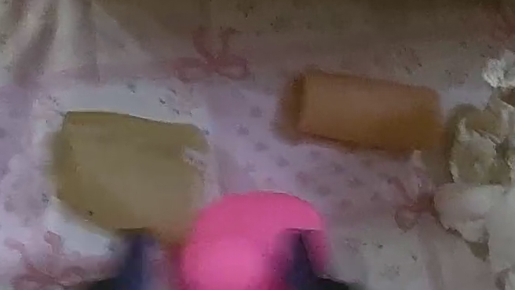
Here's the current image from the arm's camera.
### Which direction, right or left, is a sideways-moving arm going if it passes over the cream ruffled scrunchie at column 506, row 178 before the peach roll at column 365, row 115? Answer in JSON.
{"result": "left"}

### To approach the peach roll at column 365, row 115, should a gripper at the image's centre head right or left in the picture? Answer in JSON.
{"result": "right"}

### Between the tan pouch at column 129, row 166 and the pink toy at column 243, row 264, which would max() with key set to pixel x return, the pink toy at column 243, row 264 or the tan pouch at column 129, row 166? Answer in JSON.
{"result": "the pink toy"}

